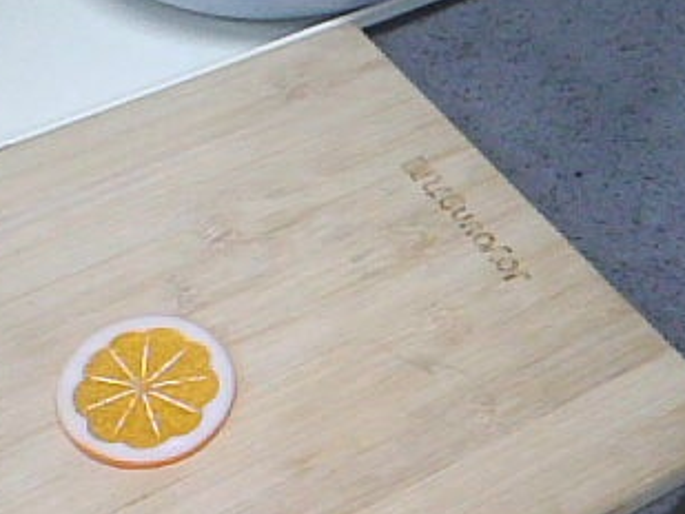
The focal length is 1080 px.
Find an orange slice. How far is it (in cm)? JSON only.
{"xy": [149, 384], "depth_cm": 35.1}
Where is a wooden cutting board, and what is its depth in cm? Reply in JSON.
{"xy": [455, 402], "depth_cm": 34.8}
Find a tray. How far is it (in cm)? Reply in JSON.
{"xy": [16, 45], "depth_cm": 47.6}
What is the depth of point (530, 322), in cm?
36.3
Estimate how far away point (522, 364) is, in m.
0.355
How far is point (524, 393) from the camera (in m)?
0.348
